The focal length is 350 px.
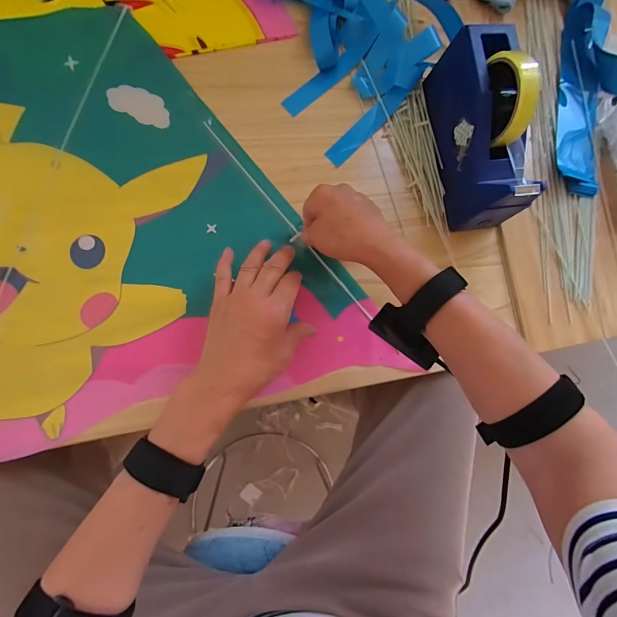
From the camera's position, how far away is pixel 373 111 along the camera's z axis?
441mm

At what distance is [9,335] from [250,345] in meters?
0.266

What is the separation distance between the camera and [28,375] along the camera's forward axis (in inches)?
14.08

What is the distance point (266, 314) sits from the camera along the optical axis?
307 mm

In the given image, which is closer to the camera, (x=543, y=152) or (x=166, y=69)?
(x=166, y=69)

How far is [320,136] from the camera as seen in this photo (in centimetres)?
43.2

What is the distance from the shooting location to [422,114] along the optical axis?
440 millimetres

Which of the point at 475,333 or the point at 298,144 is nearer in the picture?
the point at 475,333

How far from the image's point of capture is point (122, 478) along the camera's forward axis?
264 millimetres

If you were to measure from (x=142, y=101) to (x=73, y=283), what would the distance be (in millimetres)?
221

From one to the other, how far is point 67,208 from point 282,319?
0.889ft

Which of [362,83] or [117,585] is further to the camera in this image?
[362,83]

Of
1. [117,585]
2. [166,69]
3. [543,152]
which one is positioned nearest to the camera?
[117,585]

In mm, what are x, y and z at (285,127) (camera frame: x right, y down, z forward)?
(-29, -224, 427)

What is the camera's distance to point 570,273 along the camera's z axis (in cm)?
45.9

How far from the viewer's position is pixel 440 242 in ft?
1.434

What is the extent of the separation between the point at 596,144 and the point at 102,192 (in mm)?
650

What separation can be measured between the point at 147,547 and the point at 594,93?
0.740 metres

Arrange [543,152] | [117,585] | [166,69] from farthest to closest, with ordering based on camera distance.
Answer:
[543,152], [166,69], [117,585]

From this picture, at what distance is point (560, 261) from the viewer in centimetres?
45.8

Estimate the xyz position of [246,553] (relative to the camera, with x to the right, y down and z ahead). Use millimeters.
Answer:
(-78, 307, 434)

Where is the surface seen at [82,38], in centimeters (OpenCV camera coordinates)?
(-25.6, -30.6, 39.3)

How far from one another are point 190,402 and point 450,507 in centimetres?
33.2
